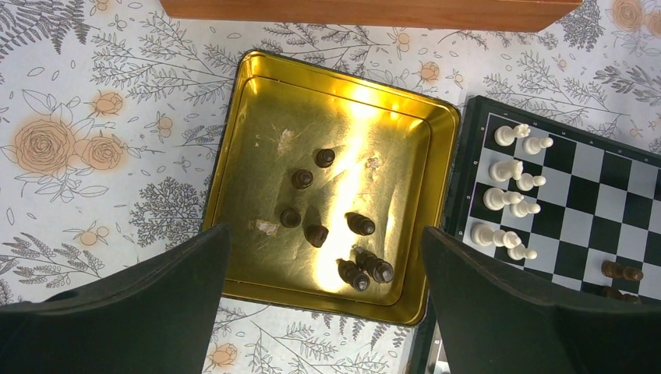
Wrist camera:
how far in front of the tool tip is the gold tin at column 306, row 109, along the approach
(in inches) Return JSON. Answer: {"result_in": 6.0}
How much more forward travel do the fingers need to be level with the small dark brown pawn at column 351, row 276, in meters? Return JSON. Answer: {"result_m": 0.033}
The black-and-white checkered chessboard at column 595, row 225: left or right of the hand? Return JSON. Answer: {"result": "right"}
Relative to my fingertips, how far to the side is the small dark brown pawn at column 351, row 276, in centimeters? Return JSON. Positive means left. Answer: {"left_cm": -1.7}
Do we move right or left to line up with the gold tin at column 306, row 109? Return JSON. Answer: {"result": "left"}
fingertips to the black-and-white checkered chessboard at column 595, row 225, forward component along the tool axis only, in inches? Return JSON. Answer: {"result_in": 3.7}
